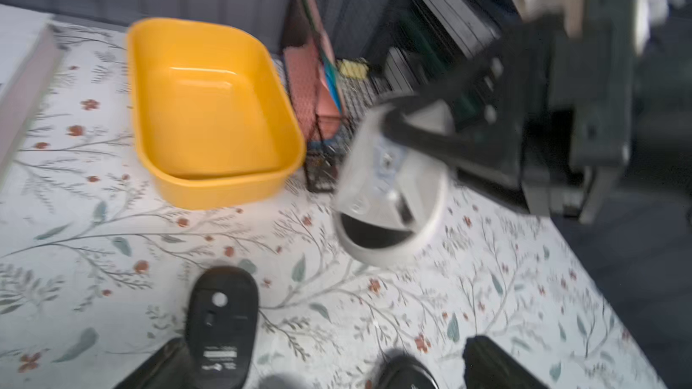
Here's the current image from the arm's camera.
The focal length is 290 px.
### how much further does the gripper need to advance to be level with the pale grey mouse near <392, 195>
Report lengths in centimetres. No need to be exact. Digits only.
7

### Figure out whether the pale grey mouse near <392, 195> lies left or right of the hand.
right

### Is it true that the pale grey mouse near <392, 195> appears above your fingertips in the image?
yes

